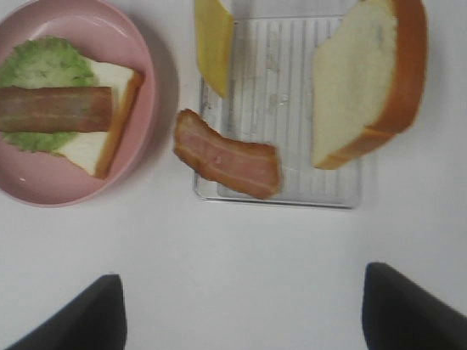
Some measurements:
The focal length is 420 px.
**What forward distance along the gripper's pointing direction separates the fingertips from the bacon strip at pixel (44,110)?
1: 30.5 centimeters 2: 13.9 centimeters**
1

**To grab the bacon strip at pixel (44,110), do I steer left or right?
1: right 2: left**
2

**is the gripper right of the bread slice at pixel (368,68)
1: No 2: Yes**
1

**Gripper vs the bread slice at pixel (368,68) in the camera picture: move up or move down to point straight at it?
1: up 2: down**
1

